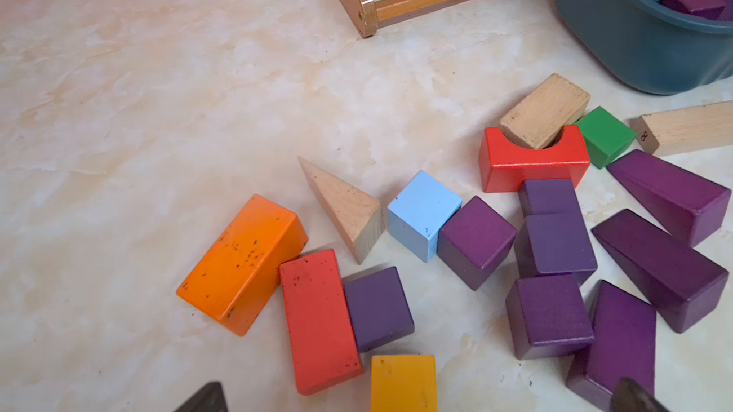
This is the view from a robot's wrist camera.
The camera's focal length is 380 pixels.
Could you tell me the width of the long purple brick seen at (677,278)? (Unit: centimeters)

3.2 cm.

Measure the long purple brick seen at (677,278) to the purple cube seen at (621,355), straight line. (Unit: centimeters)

5.1 cm.

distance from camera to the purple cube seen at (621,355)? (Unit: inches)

6.8 in.

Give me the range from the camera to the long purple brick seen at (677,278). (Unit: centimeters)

19.0 cm.

